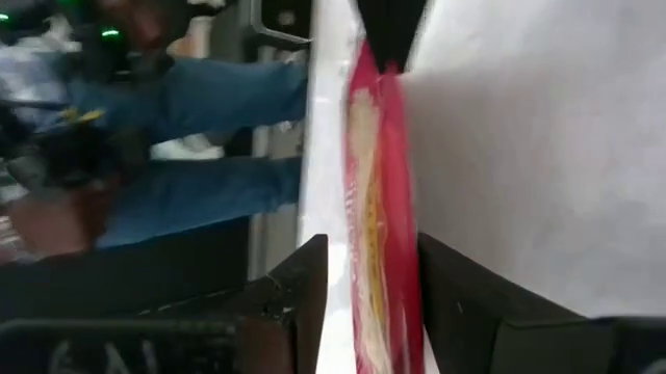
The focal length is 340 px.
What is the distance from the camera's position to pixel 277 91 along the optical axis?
0.797 metres

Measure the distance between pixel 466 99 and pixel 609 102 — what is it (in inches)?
2.10

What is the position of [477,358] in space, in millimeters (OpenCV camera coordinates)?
(28, 33, 65)

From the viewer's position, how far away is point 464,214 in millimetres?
154

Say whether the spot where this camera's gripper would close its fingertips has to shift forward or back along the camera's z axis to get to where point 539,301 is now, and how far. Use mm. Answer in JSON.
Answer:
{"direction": "back", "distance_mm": 47}

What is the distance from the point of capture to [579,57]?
0.386 feet

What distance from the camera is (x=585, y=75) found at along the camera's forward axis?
0.116m

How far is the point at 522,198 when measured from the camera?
0.133m

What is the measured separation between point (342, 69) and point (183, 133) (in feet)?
2.067

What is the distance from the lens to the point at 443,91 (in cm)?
16.2

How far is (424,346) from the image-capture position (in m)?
0.091

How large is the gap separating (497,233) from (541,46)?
75 mm

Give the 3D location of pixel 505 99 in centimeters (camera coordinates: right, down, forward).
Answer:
(7.1, -3.7, 13.8)

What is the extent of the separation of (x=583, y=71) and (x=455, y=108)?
51 millimetres

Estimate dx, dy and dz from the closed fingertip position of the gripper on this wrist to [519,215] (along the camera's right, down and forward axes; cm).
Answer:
(6.4, -0.8, 2.5)

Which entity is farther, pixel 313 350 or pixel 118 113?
pixel 118 113

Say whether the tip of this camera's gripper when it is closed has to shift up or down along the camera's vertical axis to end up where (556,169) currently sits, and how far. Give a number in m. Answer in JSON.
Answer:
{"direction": "up", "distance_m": 0.026}

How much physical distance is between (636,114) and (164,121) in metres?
0.751

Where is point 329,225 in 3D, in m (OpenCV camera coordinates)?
(-0.003, 0.025, 0.233)

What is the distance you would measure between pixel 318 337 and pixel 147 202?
2.476 feet

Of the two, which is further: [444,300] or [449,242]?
[449,242]

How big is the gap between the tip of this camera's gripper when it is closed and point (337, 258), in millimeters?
121

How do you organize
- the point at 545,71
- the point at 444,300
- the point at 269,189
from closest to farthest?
the point at 444,300 < the point at 545,71 < the point at 269,189

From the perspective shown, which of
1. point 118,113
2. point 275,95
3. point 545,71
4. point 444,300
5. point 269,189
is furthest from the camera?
point 269,189

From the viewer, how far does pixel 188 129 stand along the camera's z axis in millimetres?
739

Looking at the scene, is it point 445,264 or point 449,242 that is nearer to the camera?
point 445,264

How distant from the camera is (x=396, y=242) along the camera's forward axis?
94 mm
